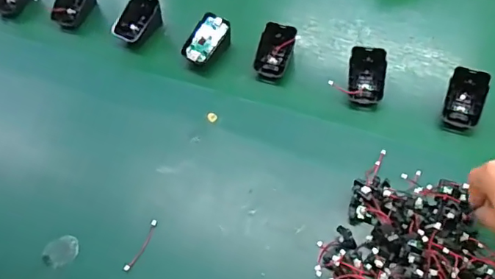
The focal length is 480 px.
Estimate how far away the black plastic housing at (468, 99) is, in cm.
56.3
